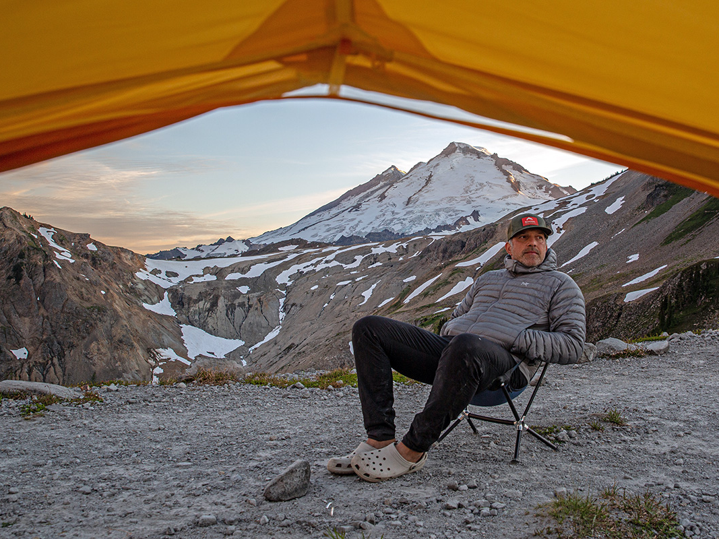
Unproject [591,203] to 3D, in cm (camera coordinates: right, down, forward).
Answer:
(3110, -878, 6550)

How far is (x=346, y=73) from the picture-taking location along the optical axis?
2.85m

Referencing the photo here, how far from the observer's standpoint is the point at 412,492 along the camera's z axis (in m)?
3.70

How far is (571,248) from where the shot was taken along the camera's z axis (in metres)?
52.8

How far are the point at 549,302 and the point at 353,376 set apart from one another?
577 cm

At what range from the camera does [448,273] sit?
2609 inches

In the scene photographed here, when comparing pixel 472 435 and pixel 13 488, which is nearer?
pixel 13 488

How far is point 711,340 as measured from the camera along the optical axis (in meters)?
10.6

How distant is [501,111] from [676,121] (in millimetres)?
915

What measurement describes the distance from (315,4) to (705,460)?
4921mm

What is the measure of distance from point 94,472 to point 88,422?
7.44 ft

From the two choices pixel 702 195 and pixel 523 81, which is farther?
pixel 702 195

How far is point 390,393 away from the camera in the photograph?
4032mm

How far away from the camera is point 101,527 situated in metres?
3.28

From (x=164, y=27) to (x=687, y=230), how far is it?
43450mm

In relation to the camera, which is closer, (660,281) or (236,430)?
(236,430)

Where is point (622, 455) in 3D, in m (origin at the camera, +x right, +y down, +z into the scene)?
(2.47, 1.76, 4.61)

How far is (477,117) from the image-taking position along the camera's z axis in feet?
9.83

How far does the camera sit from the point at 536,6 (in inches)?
89.7

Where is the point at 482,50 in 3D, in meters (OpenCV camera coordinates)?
(0.63, -1.13, 2.53)

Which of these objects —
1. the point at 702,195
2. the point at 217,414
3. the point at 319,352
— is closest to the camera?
the point at 217,414

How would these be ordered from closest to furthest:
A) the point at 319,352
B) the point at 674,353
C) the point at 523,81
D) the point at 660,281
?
the point at 523,81
the point at 674,353
the point at 660,281
the point at 319,352

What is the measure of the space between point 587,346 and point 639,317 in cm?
1548
